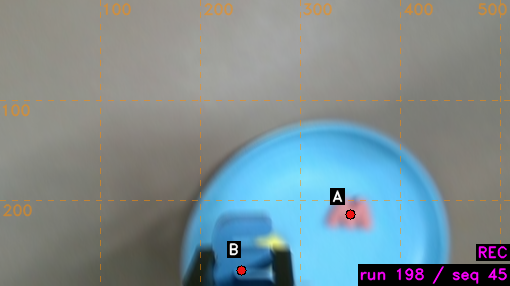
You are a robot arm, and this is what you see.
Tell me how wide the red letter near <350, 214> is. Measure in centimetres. Maybe 2.9 cm.
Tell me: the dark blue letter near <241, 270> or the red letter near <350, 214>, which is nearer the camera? The dark blue letter, it seems.
